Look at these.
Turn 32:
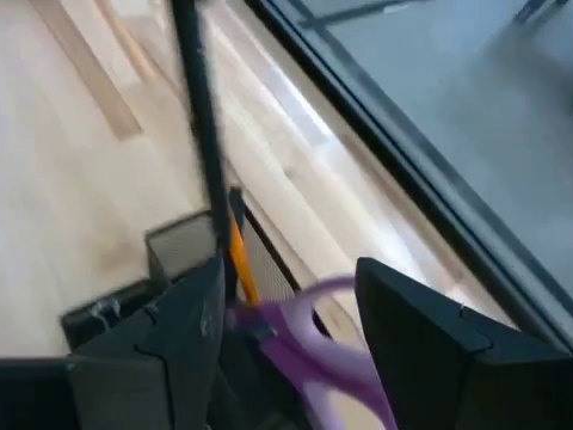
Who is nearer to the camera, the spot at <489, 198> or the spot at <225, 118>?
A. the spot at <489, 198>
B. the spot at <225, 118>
B
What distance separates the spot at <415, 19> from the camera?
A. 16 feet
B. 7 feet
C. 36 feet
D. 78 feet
B
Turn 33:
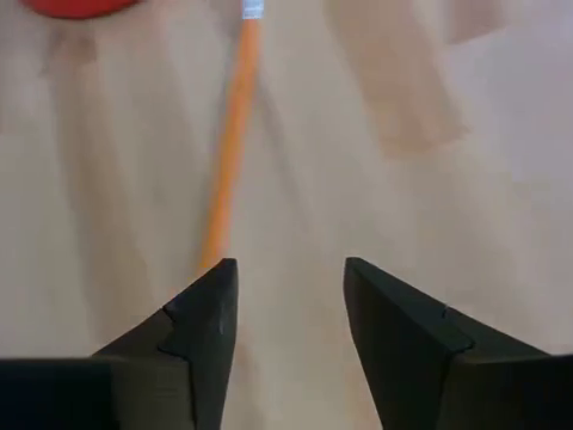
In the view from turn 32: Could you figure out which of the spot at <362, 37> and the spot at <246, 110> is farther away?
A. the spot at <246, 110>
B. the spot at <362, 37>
B
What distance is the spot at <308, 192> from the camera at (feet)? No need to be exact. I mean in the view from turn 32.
1 foot
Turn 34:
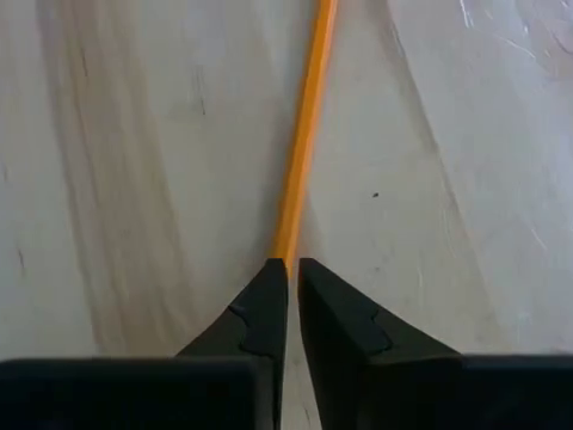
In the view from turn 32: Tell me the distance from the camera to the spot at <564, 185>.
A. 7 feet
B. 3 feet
A
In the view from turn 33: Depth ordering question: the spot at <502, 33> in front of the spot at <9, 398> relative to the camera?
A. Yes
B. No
B
